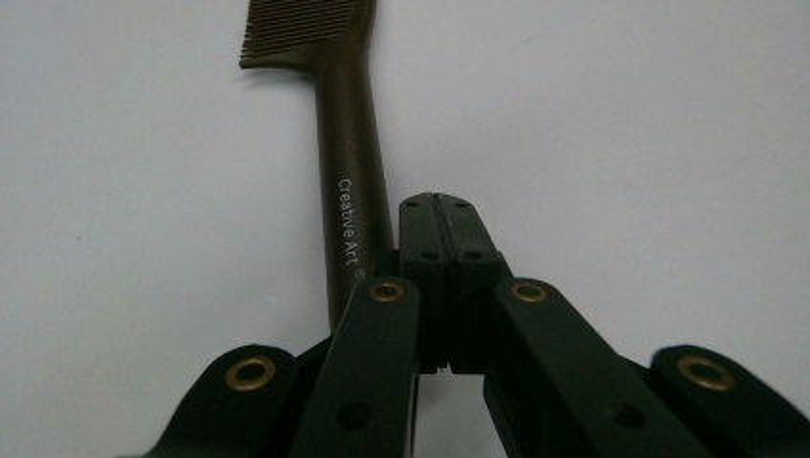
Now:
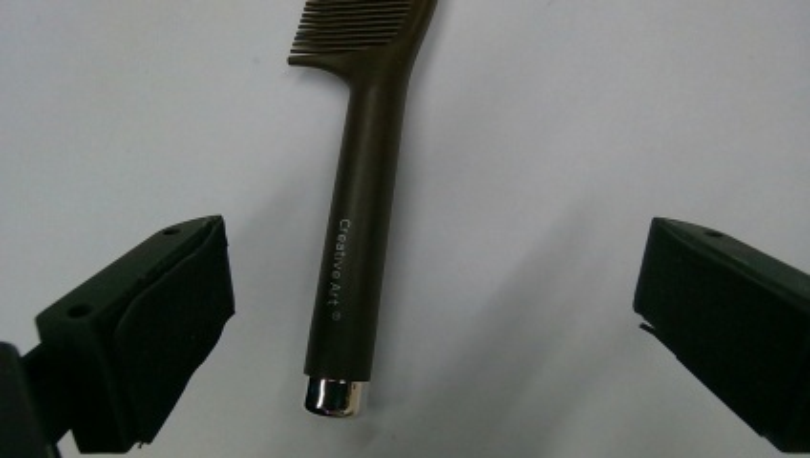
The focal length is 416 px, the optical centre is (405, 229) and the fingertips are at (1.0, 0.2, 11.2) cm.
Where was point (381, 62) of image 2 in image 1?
[342, 44]
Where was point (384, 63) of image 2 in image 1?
[346, 45]
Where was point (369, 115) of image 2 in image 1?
[343, 87]
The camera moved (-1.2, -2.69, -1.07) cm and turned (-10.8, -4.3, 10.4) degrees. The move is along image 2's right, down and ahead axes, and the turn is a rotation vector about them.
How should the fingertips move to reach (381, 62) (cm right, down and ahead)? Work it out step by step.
Same point in image 1: (342, 44)
Lens distortion: small
Without the rotation = (342, 44) rotated by (10.8, 4.3, -10.4) degrees = (326, -43)
Disparity in y = -43 - 62 = -105 px
Pixels from centre = -43 - 229 = -272 px
Depth = (focal length · move down - pixels from centre · move ahead) / disparity = (416 · (-2.69) - (-272) · (-1.07)) / (-105) = (-1119.04 - 291.04) / (-105) = -1410.08 / (-105) = 13.4 cm
Right of the camera = (x - centre x) · depth / focal length = (381 - 405) · 13.4 / 416 = -0.8 cm
Down from the camera = (y - centre y) · depth / focal length = (62 - 229) · 13.4 / 416 = -5.4 cm
Offset = (right, down, depth) - fingertips = (-0.8, -5.4, 13.4) - (1.0, 0.2, 11.2) = (-1.8, -5.6, 2.2) cm
Between the fingers? no
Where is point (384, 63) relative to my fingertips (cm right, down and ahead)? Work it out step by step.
Same point in image 1: (346, 45)
Lens distortion: small
Without the rotation = (346, 45) rotated by (10.8, 4.3, -10.4) degrees = (330, -42)
Disparity in y = -42 - 63 = -105 px
Pixels from centre = -42 - 229 = -271 px
Depth = (focal length · move down - pixels from centre · move ahead) / disparity = (416 · (-2.69) - (-271) · (-1.07)) / (-105) = (-1119.04 - 289.97) / (-105) = -1409.01 / (-105) = 13.4 cm
Right of the camera = (x - centre x) · depth / focal length = (384 - 405) · 13.4 / 416 = -0.7 cm
Down from the camera = (y - centre y) · depth / focal length = (63 - 229) · 13.4 / 416 = -5.3 cm
Offset = (right, down, depth) - fingertips = (-0.7, -5.3, 13.4) - (1.0, 0.2, 11.2) = (-1.7, -5.5, 2.2) cm
Between the fingers? no
